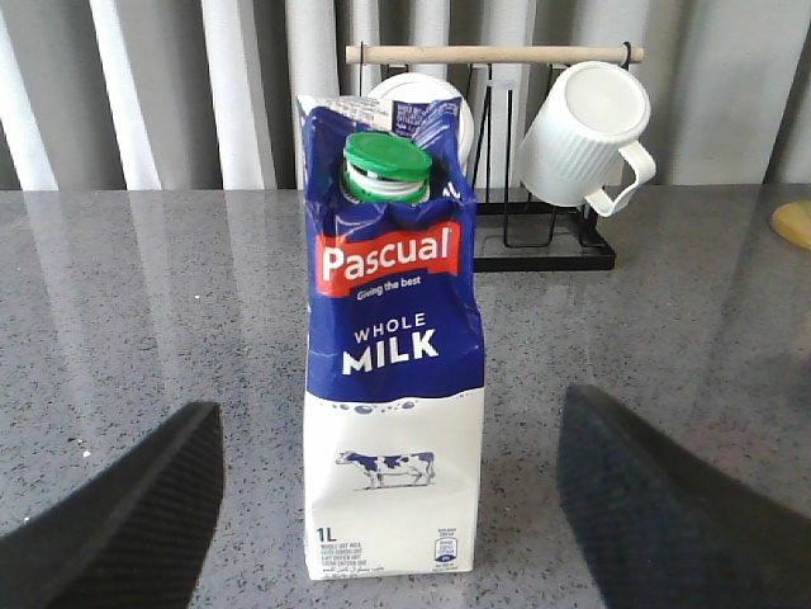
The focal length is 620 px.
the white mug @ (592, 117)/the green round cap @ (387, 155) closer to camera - The green round cap.
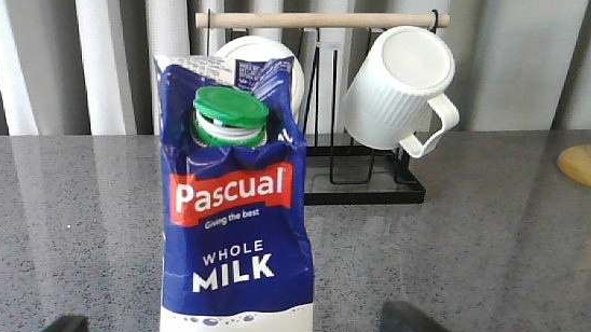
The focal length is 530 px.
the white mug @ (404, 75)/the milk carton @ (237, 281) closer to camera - The milk carton.
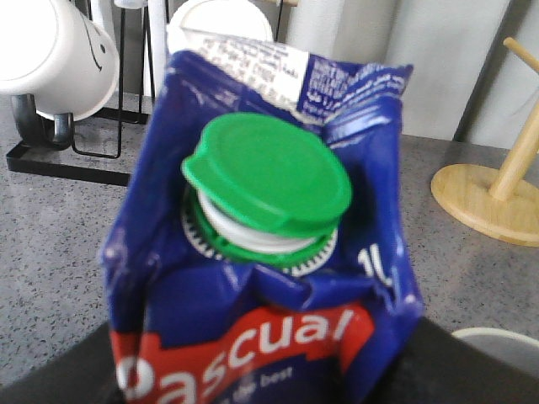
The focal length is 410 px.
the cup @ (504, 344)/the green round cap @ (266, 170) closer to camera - The green round cap.
